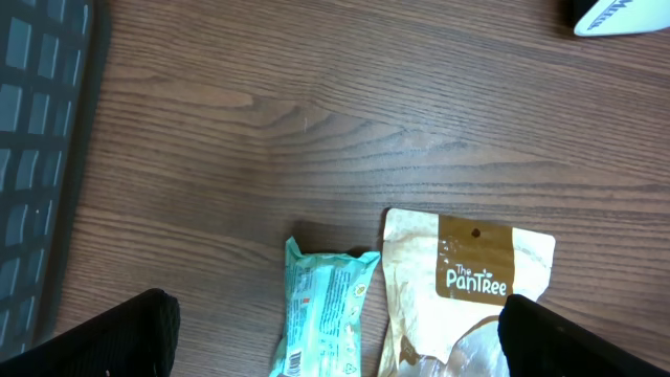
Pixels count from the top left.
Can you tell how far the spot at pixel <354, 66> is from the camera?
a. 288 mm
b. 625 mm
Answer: a
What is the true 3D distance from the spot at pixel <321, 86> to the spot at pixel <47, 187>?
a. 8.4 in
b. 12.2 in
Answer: a
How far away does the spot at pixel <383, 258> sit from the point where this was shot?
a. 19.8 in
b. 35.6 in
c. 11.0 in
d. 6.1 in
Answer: c
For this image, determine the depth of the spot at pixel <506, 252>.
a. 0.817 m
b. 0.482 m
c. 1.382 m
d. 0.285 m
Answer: d
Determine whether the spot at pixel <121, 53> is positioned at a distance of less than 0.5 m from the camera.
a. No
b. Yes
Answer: b
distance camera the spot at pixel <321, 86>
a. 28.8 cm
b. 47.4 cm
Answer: a
